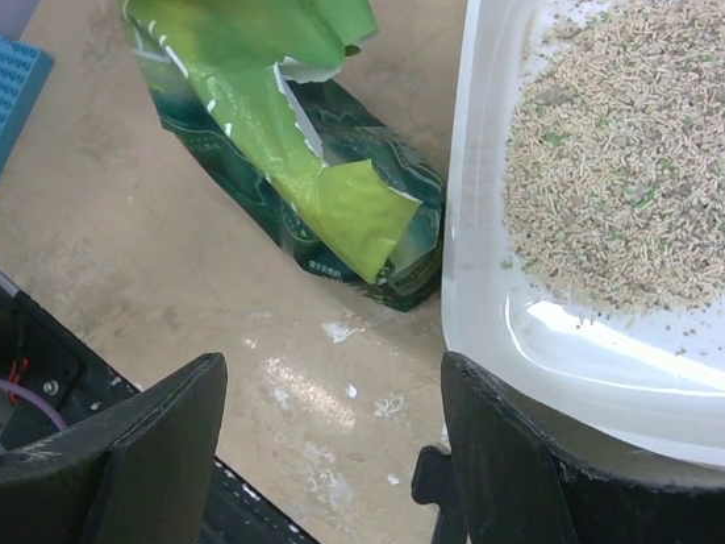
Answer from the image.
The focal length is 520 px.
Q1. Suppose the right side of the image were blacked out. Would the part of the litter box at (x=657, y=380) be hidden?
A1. yes

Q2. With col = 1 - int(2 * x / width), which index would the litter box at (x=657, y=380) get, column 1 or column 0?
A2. column 0

